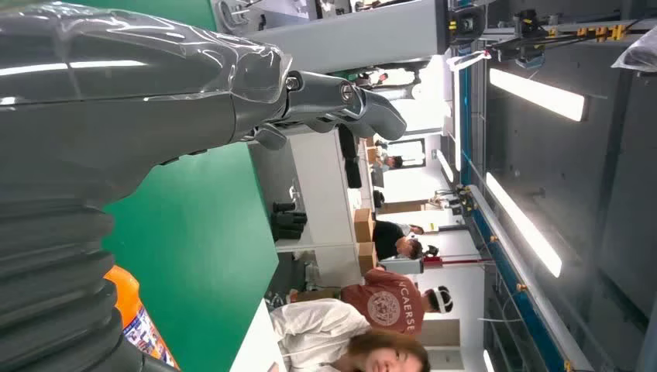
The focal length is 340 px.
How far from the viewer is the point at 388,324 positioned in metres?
2.09

